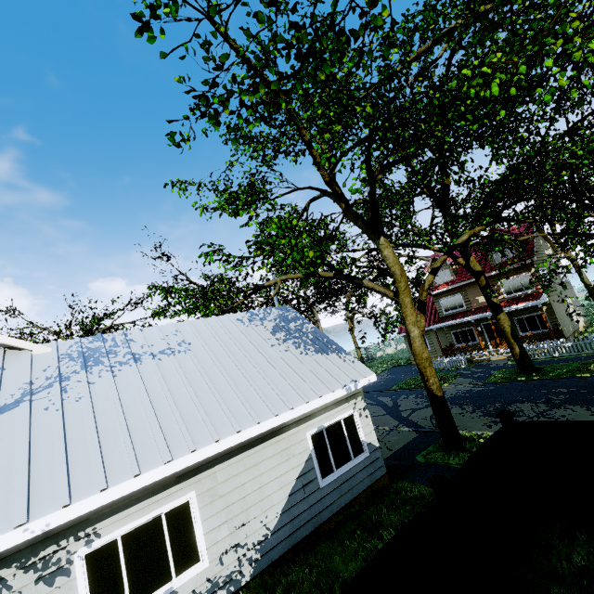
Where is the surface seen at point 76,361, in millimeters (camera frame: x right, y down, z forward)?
(-5529, 1618, 7449)

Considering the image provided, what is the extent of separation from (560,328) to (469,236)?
15.6 m

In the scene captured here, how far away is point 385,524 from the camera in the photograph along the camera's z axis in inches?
279

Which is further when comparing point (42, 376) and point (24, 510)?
point (42, 376)

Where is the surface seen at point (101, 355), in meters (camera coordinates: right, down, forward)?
(-5.15, 1.53, 7.82)

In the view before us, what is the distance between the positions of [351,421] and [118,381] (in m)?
6.46

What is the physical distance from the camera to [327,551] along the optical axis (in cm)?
648

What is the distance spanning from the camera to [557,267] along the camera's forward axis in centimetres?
904

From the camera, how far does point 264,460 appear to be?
23.3 ft

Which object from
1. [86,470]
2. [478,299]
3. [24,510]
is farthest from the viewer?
[478,299]

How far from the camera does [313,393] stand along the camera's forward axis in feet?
26.5

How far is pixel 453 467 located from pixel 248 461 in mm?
6439

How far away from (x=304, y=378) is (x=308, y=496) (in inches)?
113

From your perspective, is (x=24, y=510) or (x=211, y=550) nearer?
(x=24, y=510)

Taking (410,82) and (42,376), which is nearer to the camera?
(42,376)

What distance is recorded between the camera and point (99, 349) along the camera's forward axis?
26.2 feet

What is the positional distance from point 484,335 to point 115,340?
86.0 feet

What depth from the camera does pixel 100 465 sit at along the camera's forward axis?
17.3 feet

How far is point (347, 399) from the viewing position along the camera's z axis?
29.9 feet

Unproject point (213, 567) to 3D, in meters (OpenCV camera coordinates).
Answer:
(-1.65, 5.38, 5.91)

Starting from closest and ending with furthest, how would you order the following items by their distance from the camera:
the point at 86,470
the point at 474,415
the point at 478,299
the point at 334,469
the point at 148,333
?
the point at 86,470 → the point at 334,469 → the point at 148,333 → the point at 474,415 → the point at 478,299

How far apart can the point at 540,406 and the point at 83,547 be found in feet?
49.9

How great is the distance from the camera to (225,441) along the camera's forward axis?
20.6 feet
